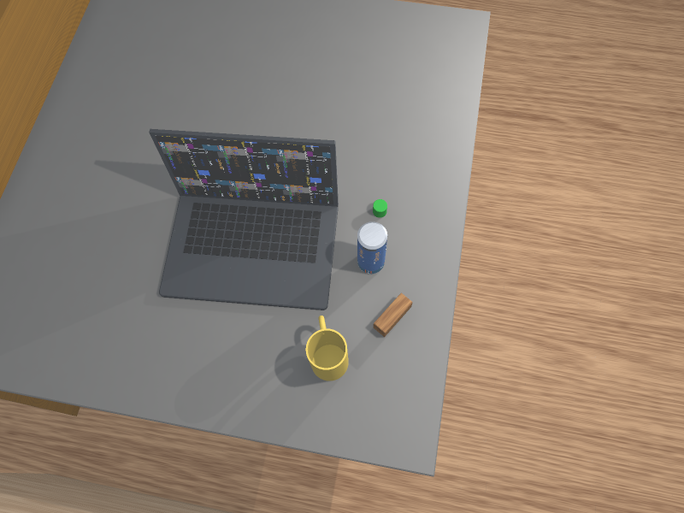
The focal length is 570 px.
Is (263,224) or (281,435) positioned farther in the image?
(263,224)

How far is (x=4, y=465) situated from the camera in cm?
161.1

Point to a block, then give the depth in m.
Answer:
(392, 315), 1.046 m

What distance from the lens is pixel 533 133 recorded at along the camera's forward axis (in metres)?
1.960

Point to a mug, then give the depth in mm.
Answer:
[327, 353], 1053 mm

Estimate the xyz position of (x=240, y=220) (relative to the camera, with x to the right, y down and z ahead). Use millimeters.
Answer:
(-204, -73, 1149)

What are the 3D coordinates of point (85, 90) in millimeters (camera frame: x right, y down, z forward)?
(-584, -378, 1295)

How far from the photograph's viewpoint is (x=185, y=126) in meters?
1.251

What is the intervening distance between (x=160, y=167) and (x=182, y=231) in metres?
0.170

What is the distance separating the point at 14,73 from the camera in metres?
1.180

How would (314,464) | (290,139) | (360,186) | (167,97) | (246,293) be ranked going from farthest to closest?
1. (314,464)
2. (167,97)
3. (360,186)
4. (246,293)
5. (290,139)

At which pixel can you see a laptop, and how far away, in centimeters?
(250,218), 114.9 centimeters

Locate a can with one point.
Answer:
(371,247)

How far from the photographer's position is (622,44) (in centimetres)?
209.0

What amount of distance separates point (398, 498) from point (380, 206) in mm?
868

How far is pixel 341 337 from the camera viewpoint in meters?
0.954

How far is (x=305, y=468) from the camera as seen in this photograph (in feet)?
5.198

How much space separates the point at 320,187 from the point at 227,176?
0.586ft

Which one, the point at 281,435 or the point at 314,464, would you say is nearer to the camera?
the point at 281,435

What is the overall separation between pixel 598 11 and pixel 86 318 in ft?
6.823

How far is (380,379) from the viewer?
103.7 centimetres
